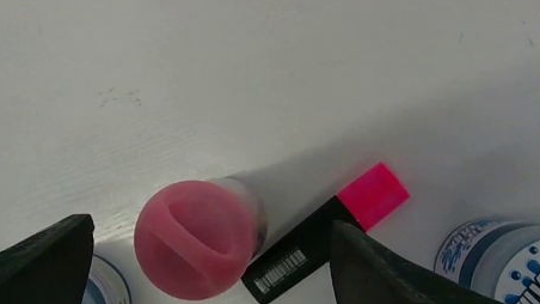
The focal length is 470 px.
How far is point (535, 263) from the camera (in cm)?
19.9
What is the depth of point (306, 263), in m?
0.26
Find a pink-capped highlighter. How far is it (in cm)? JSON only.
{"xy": [376, 192], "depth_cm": 25.9}
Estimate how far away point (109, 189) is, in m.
0.29
